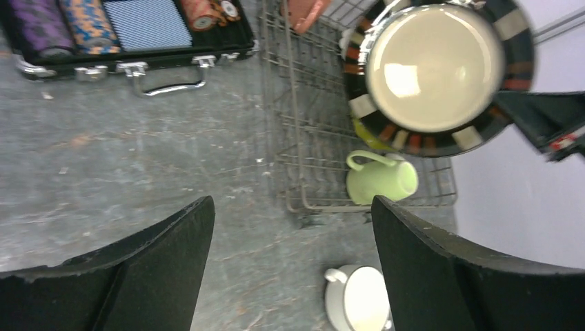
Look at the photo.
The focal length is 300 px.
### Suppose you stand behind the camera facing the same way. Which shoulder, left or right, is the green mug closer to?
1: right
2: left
1: right

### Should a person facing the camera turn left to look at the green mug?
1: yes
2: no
1: yes

